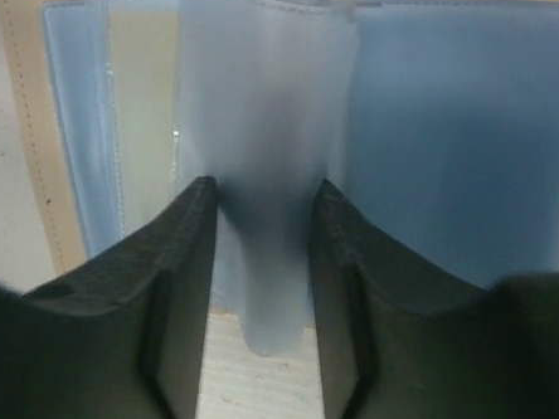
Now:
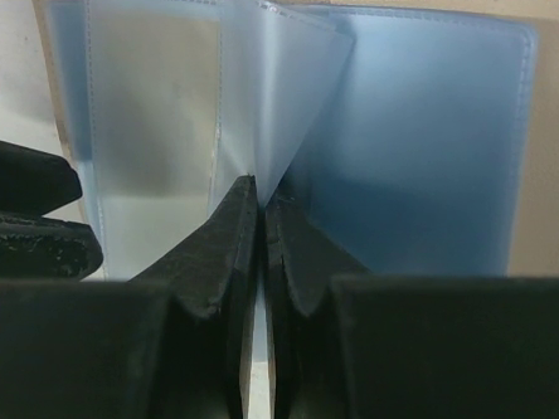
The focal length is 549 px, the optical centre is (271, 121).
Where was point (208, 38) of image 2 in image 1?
[227, 23]
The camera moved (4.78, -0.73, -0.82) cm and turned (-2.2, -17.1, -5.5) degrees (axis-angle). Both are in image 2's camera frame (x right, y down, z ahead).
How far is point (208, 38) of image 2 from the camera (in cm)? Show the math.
In image 1: (227, 23)
Lens distortion: small
With the camera's turn undone = (227, 23) rotated by (2.2, 17.1, 5.5) degrees = (404, 3)
Disparity in x = 404 - 208 = 196 px
Pixels from centre = 404 - 271 = 133 px
Depth = (focal length * move right - pixels from centre * move ahead) / disparity = (549 * 4.78 - 133 * (-0.82)) / 196 = (2624.22 - (-109.06)) / 196 = 2733.28 / 196 = 13.9 cm
